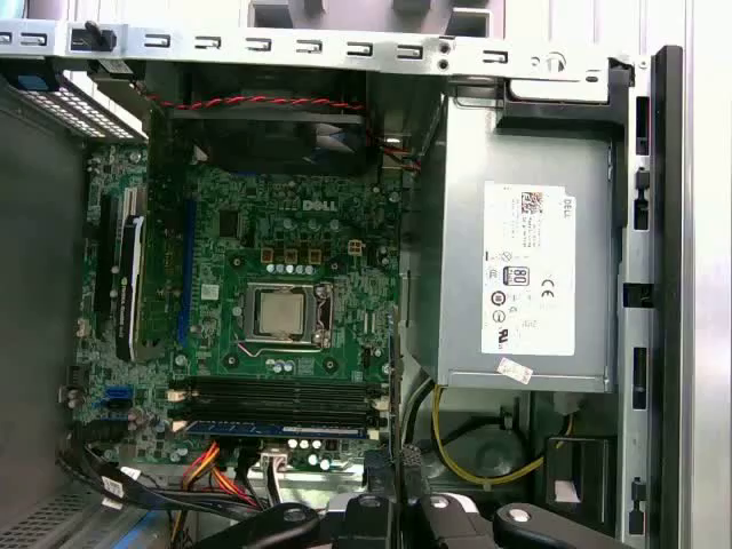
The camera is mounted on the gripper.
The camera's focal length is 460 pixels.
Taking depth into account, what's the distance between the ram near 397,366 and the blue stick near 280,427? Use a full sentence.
The distance separating the ram near 397,366 and the blue stick near 280,427 is roughly 96 mm.

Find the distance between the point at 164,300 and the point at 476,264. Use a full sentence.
The vector from the point at 164,300 to the point at 476,264 has a length of 211 mm.

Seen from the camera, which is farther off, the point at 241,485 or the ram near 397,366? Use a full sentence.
Ranking the point at 241,485 and the ram near 397,366 by depth, the farther comes out as the ram near 397,366.

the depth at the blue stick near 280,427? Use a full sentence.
From where the picture was taken, the blue stick near 280,427 is about 328 mm away.

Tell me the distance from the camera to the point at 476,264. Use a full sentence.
The range from the camera to the point at 476,264 is 207 mm.

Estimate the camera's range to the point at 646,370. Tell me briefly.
The camera depth at the point at 646,370 is 196 mm.

